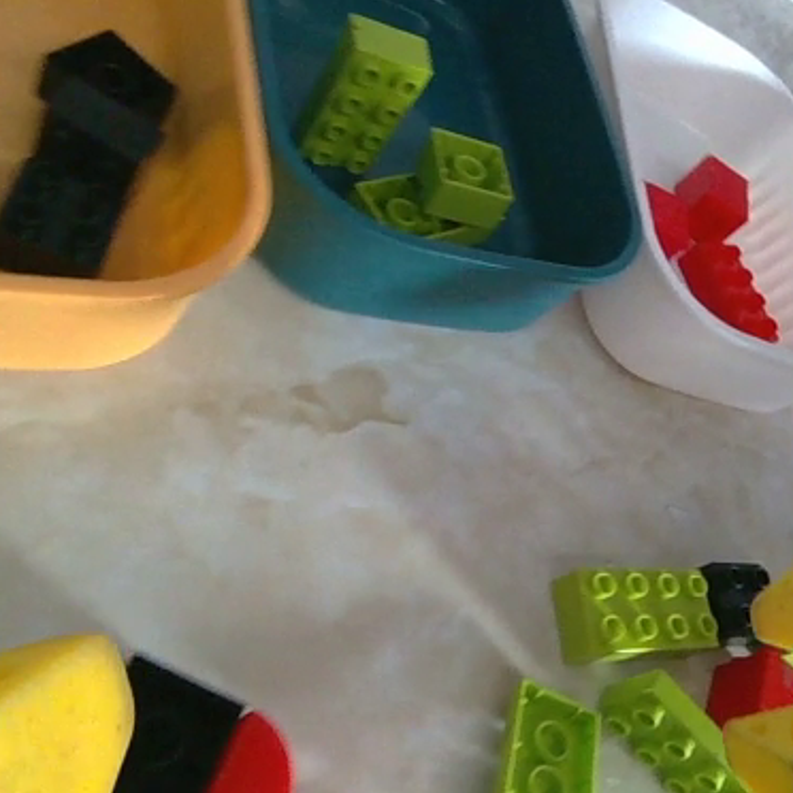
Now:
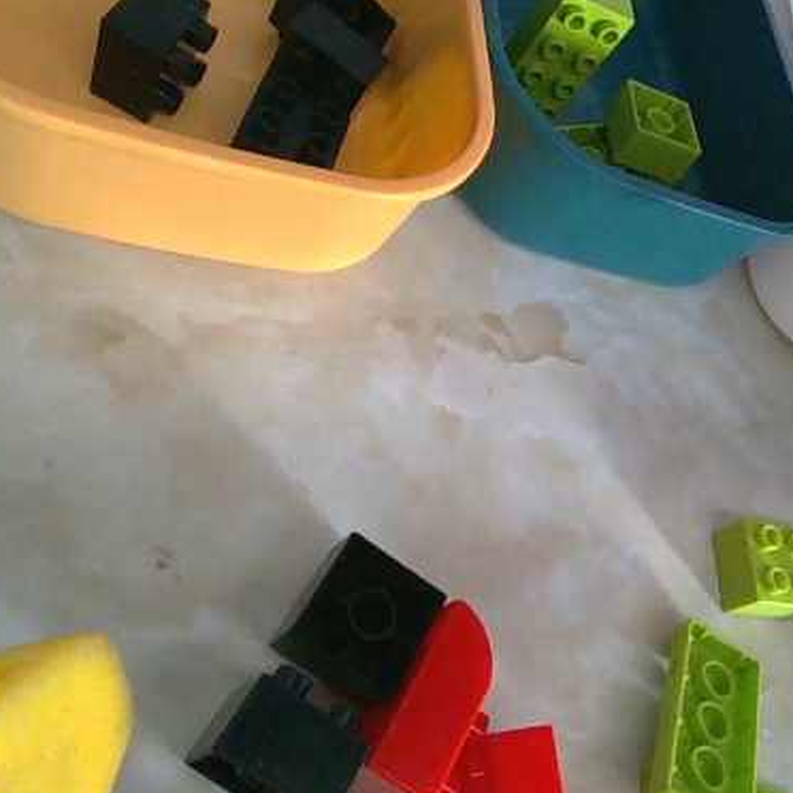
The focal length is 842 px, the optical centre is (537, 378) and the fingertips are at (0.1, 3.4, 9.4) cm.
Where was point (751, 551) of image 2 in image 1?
[585, 600]
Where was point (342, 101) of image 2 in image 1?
[113, 182]
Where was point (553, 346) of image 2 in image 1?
[372, 410]
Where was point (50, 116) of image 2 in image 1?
out of view
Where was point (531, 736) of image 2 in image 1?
out of view
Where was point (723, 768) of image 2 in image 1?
out of view
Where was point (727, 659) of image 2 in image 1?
[564, 716]
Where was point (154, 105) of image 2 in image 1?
out of view
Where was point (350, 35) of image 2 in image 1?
[118, 110]
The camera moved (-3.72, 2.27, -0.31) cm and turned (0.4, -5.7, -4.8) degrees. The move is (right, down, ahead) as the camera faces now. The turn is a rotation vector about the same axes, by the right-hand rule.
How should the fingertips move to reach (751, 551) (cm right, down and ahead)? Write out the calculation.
In image 1: (585, 600)
Lens distortion: small
Corrected for the turn = (585, 600) rotated by (-0.4, 5.7, 4.8) degrees = (651, 615)
Parallax in x = 651 − 751 = -100 px
Pixels from centre = 651 − 537 = 114 px
Depth = (focal length × move right − pixels from centre × move ahead) / parallax = (842 × (-3.72) − 114 × (-0.31)) / (-100) = (-3132.24 − (-35.34)) / (-100) = -3096.9 / (-100) = 31.0 cm
Right of the camera = (x − centre x) × depth / focal length = (751 − 537) × 31.0 / 842 = 7.9 cm
Down from the camera = (y − centre y) × depth / focal length = (551 − 378) × 31.0 / 842 = 6.4 cm
From the fingertips = (right, down, depth) − fingertips = (7.9, 6.4, 31.0) − (0.1, 3.4, 9.4) = (7.8, 3.0, 21.6) cm
Is that point where the fingertips would close? no
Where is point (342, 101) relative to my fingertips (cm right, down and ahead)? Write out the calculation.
In image 1: (113, 182)
Lens distortion: small
Corrected for the turn = (113, 182) rotated by (-0.4, 5.7, 4.8) degrees = (230, 166)
Parallax in x = 230 − 342 = -112 px
Pixels from centre = 230 − 537 = -307 px
Depth = (focal length × move right − pixels from centre × move ahead) / parallax = (842 × (-3.72) − (-307) × (-0.31)) / (-112) = (-3132.24 − 95.17) / (-112) = -3227.41 / (-112) = 28.8 cm
Right of the camera = (x − centre x) × depth / focal length = (342 − 537) × 28.8 / 842 = -6.7 cm
Down from the camera = (y − centre y) × depth / focal length = (101 − 378) × 28.8 / 842 = -9.5 cm
From the fingertips = (right, down, depth) − fingertips = (-6.7, -9.5, 28.8) − (0.1, 3.4, 9.4) = (-6.8, -12.9, 19.4) cm
Is that point where the fingertips would close? no
